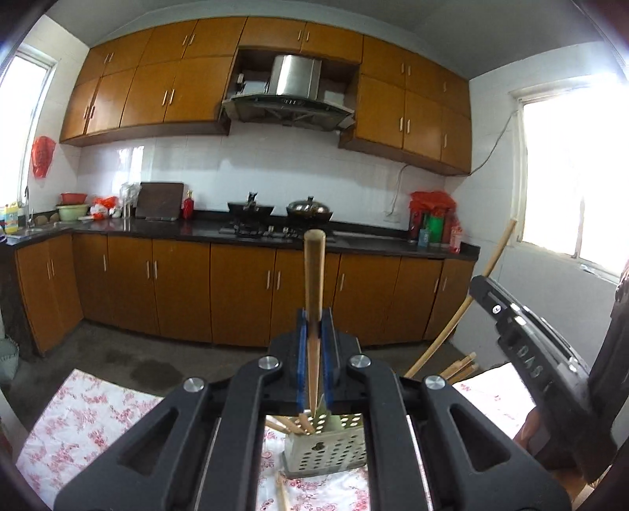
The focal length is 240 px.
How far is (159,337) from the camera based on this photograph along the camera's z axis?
128.2cm

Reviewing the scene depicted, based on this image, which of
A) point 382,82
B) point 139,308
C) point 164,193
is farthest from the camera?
point 164,193

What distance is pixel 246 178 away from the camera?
1.675 metres

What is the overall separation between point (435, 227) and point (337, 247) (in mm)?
983

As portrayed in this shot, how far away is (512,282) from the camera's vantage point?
3.964ft

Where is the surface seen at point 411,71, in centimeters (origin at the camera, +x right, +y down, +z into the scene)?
(75.4, -142.1, 133.9)

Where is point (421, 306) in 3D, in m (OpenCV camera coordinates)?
(0.760, 0.354, 1.554)

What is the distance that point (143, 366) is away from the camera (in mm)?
1017

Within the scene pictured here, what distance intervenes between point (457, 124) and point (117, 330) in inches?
118.72

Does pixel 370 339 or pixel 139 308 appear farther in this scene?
pixel 370 339

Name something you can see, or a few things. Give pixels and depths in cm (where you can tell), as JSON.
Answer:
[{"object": "floor stand brown kitchen cabinets", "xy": [236, 291], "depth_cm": 129.7}, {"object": "loose chopstick", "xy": [281, 491]}, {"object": "long wooden stick", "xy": [466, 303]}, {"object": "floral tablecloth", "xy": [91, 413]}, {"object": "pale green perforated utensil holder", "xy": [328, 452], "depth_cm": 22.0}, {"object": "wooden chopstick", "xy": [315, 283], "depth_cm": 9.6}]

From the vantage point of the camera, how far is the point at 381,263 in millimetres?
1420

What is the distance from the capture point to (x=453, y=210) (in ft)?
5.964

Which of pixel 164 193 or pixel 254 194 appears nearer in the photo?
pixel 254 194

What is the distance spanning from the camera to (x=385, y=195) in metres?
1.896

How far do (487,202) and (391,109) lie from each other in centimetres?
100.1

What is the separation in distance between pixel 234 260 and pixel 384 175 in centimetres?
136.4

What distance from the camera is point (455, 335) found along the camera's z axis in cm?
170.7
